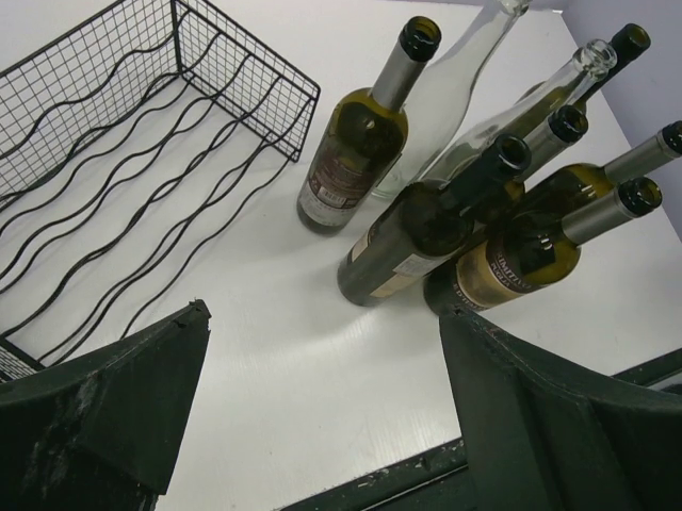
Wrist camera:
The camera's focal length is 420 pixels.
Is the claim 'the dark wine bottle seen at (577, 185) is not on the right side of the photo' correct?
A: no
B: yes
A
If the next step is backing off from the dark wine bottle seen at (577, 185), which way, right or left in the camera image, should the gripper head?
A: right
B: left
B
